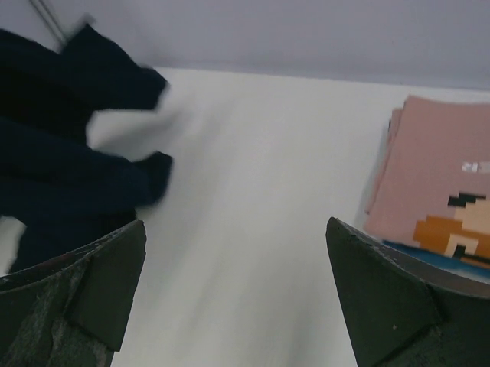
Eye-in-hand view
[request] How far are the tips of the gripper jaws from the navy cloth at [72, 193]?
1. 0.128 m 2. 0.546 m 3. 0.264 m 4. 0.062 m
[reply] 3
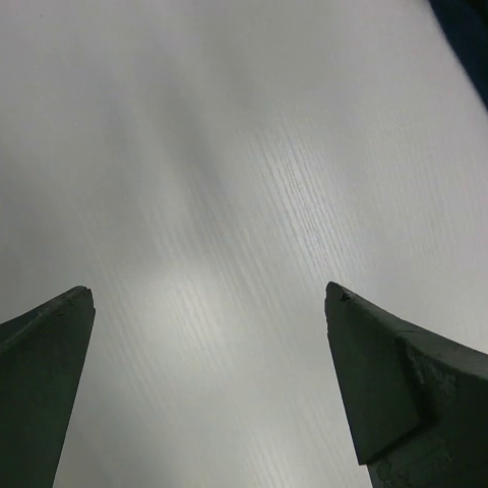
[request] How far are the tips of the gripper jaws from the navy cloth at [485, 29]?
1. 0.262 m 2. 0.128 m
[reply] 1
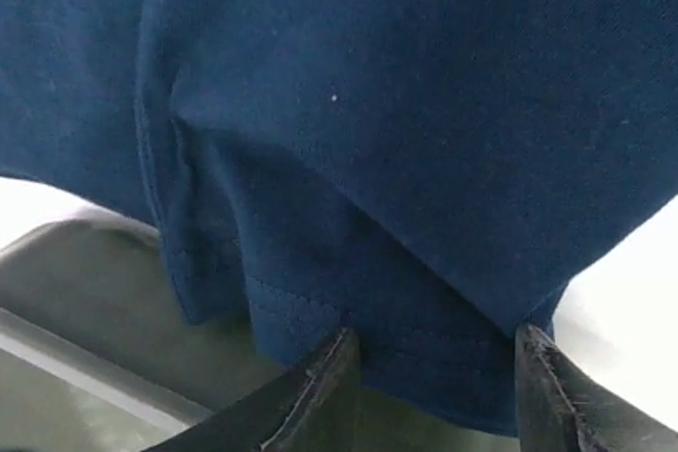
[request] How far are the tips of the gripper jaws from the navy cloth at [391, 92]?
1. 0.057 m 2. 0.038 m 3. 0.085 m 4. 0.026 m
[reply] 1
